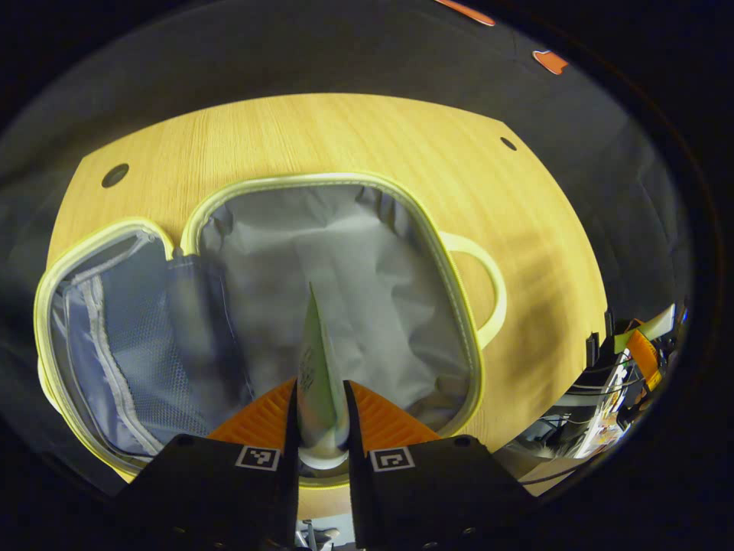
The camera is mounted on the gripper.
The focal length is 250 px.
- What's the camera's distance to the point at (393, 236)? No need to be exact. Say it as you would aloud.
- Twenty-eight centimetres.
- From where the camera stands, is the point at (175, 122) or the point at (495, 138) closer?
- The point at (175, 122).
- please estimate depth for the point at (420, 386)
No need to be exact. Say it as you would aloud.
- Twenty-three centimetres.
